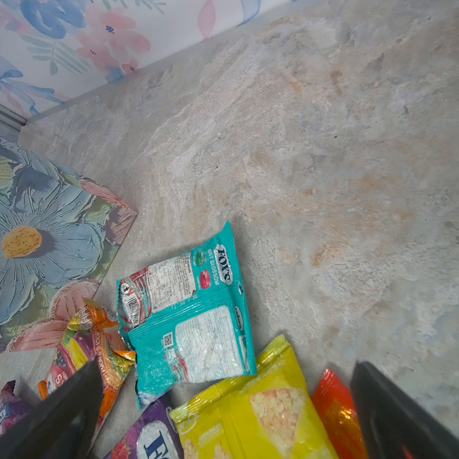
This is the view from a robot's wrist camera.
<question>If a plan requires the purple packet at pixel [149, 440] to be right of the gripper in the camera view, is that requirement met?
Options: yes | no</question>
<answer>no</answer>
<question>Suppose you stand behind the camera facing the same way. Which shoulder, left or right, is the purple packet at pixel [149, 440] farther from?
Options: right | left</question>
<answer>right</answer>
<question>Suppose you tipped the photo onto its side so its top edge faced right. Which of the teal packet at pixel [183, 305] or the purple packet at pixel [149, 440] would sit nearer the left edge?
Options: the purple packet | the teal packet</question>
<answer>the purple packet</answer>
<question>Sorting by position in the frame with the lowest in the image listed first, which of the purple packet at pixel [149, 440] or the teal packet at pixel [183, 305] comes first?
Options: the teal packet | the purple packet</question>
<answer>the purple packet</answer>
